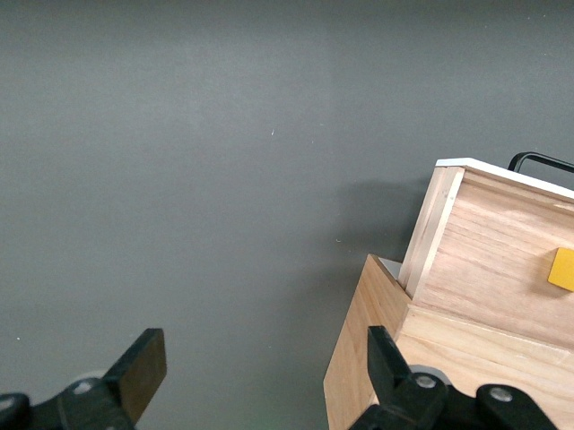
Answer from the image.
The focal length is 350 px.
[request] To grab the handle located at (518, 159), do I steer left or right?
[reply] Pretty sure it's right.
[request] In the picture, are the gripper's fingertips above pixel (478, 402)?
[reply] Yes.
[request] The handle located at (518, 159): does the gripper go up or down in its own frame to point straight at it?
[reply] Move the gripper up.
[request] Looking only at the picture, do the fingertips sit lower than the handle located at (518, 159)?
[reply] Yes.
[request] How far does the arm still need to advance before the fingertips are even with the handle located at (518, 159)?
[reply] Roughly 25.5 centimetres ahead of the tips.
